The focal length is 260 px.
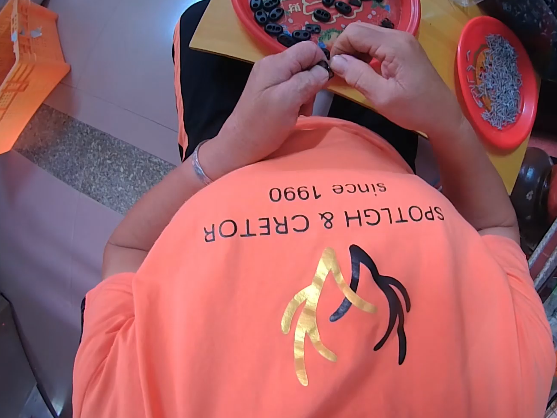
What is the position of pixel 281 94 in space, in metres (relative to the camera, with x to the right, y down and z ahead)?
(0.001, -0.084, 0.181)

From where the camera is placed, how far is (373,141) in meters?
0.285

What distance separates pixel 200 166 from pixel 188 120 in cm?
19.6

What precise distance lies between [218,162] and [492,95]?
440 mm

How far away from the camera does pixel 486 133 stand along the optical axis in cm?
31.1

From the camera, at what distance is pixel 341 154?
22.1 cm

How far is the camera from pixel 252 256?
15.4 cm

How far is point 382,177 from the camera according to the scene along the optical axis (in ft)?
0.621

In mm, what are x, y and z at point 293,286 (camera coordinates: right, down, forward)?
(8, 44, 147)

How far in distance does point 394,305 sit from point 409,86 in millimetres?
154

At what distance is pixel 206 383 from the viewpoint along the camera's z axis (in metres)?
0.112

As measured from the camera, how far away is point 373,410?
0.103 meters

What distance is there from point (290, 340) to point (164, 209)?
179mm

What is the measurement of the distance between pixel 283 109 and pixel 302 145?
0.182 feet

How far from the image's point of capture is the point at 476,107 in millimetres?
306

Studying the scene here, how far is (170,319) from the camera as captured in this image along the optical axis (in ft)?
0.439

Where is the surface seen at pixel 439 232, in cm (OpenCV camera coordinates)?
(11.4, 1.6, 16.1)

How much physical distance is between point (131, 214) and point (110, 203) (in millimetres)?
789
